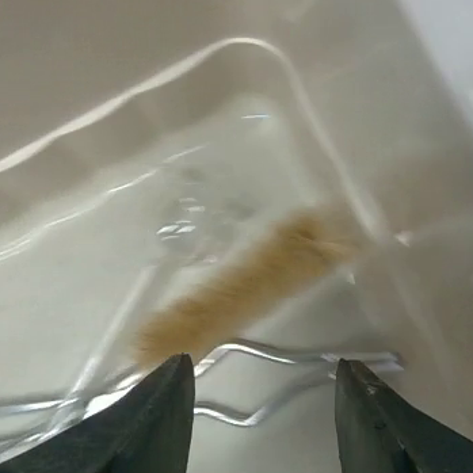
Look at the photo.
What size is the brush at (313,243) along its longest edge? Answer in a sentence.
The estimated length of the brush at (313,243) is 0.105 meters.

